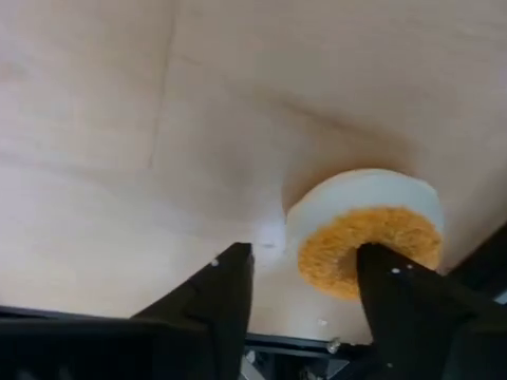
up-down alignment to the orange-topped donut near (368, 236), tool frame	Up: 0.009 metres
